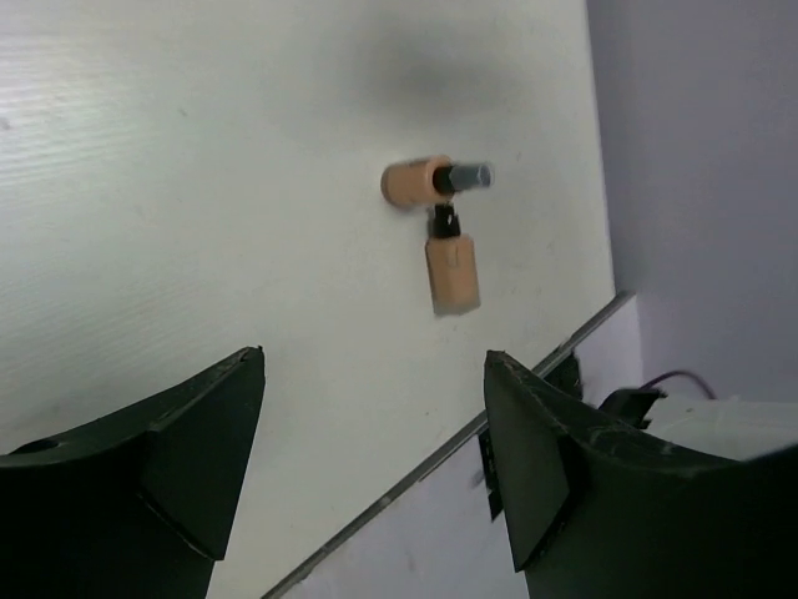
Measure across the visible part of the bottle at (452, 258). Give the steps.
Actual span ≈ 4.1 cm
Opposite edges: (428, 261), (473, 256)
Span in pixels = √((473 - 428)² + (261 - 256)²) = 45 px
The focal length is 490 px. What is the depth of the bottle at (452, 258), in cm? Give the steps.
Distance from the camera = focal length × actual span / span in pixels = 490 × 4.1 / 45 = 44.6 cm
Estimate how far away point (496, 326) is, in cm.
52.7
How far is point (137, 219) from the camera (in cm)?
28.5
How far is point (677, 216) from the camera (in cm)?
65.9
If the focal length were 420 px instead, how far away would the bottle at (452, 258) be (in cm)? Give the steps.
Distance from the camera = focal length × actual span / span in pixels = 420 × 4.1 / 45 = 38.3 cm
